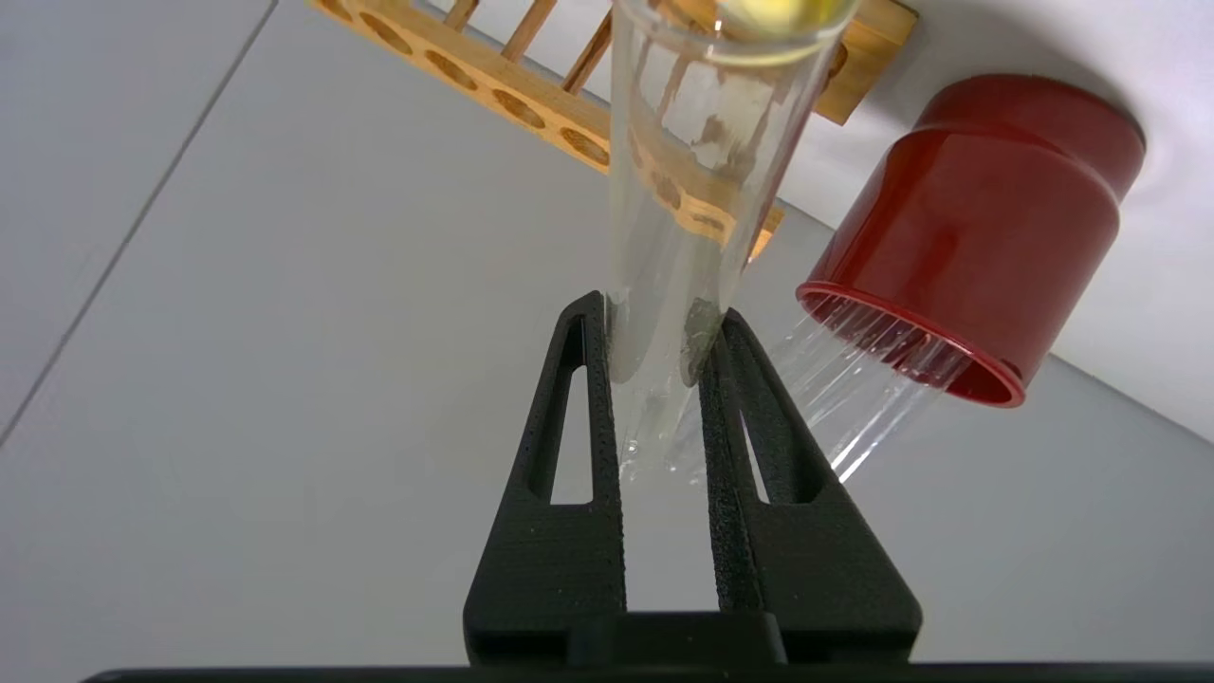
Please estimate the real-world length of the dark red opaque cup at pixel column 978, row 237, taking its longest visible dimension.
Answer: 11.0 cm
